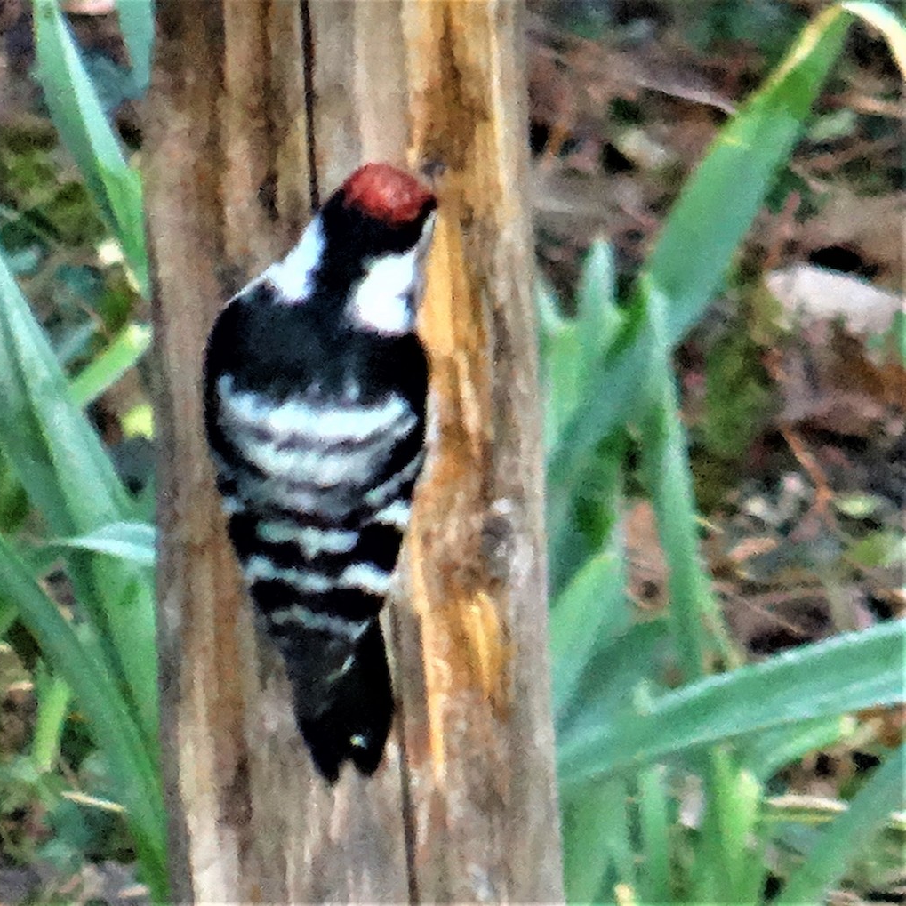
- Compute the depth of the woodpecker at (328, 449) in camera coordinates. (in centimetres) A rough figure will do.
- Close to 41 centimetres.
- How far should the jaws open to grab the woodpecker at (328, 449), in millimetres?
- The woodpecker at (328, 449): about 51 millimetres.
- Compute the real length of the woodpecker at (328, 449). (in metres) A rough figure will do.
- Roughly 0.14 metres.
